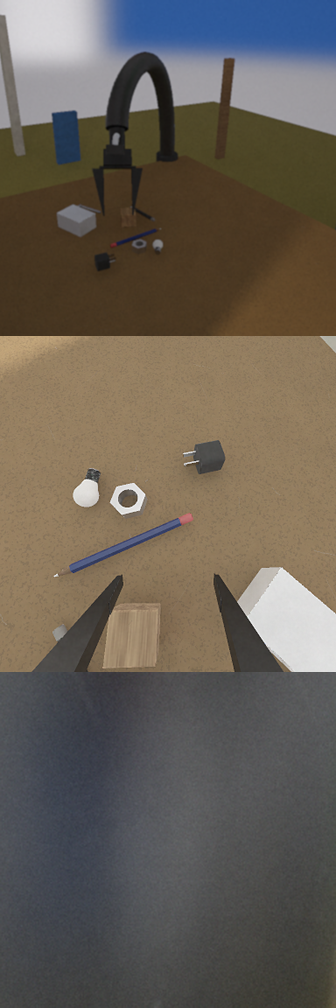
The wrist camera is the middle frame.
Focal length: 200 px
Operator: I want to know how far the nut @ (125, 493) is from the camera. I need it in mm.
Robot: 225 mm
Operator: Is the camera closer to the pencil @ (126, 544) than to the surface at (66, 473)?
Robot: yep
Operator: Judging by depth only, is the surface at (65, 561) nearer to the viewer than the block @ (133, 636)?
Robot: nope
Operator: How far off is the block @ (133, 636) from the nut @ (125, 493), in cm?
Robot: 13.4 cm
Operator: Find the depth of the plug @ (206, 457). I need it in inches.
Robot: 8.4 in
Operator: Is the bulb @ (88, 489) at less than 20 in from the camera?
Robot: yep
